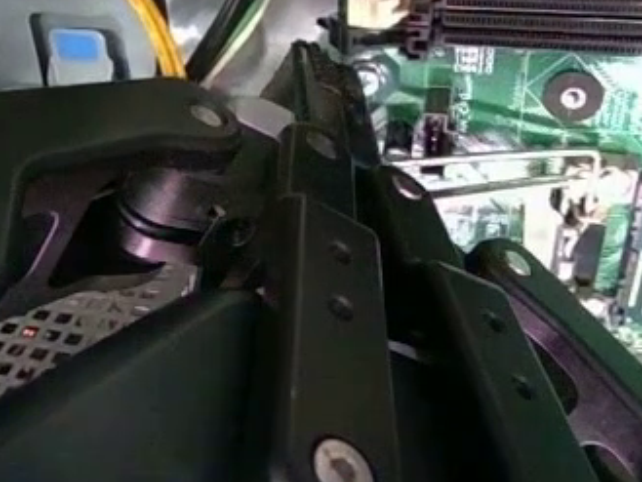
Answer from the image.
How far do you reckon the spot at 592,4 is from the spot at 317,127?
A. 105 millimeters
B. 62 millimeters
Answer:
B. 62 millimeters
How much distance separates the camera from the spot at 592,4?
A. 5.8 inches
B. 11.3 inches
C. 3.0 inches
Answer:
A. 5.8 inches
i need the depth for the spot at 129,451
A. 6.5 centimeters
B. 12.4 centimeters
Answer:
A. 6.5 centimeters
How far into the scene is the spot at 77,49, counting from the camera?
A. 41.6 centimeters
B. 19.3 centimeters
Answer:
B. 19.3 centimeters
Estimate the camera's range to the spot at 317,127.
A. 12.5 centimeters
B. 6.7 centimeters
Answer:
A. 12.5 centimeters
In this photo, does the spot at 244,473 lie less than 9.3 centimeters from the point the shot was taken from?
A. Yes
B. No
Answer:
A. Yes
